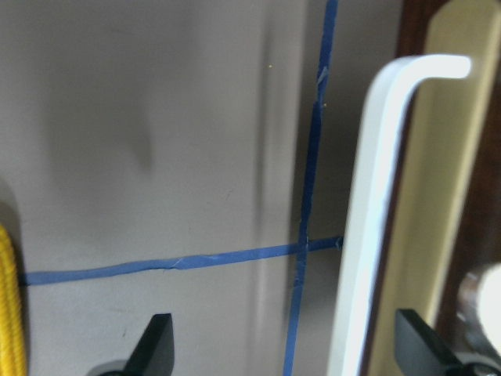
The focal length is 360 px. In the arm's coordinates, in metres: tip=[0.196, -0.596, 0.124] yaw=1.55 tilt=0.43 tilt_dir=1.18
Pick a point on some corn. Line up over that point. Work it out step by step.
Corn: at (6, 314)
Going straight down, the gripper lands at: (203, 227)
Error right in the picture ≈ -0.123 m
Error up in the picture ≈ -0.018 m
Picture right, in the arm's axes = (cos(yaw), sin(yaw)) = (cos(1.55), sin(1.55)) = (0.021, 1.000)
Picture up, in the arm's axes = (-sin(yaw), cos(yaw)) = (-1.000, 0.021)
Move = error right · picture right + error up · picture up = -0.123 · (0.021, 1.000) + (-0.018) · (-1.000, 0.021) = (0.015, -0.123) m
Goal = tip + move = (0.196, -0.596) + (0.015, -0.123) = (0.211, -0.719) m
Length of the move = √(0.015² + (-0.123)²) = 0.124 m
Lined up already (within 0.02 m)? 0.124 ≥ 0.02, so no
